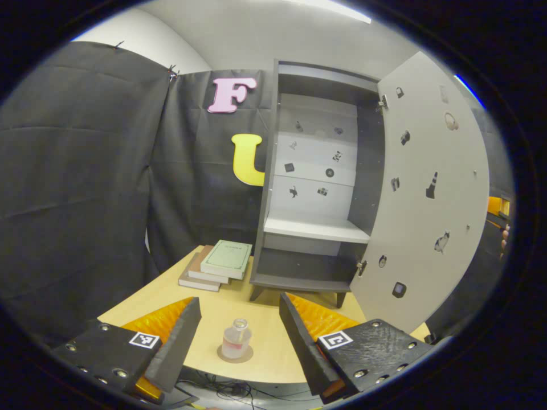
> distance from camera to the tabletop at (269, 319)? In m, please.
0.528m
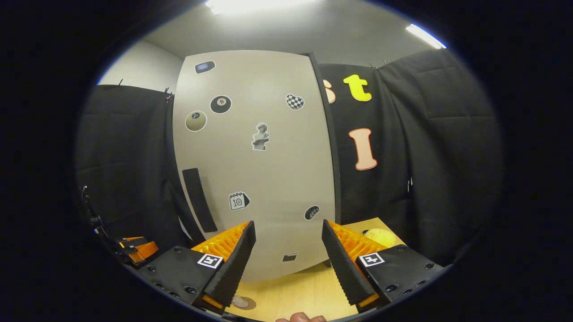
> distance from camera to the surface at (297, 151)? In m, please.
0.311m
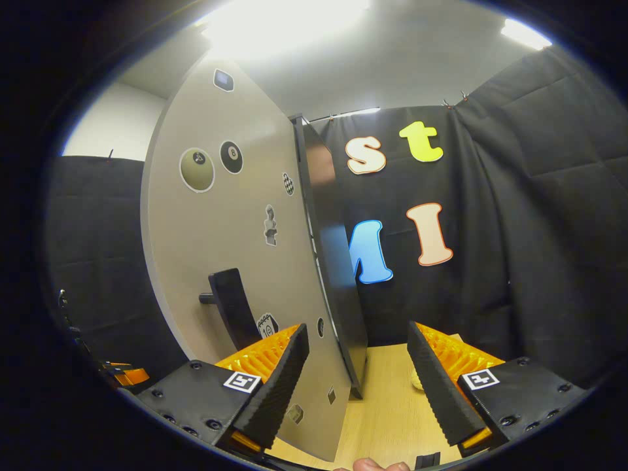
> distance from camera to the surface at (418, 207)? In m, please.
0.853m
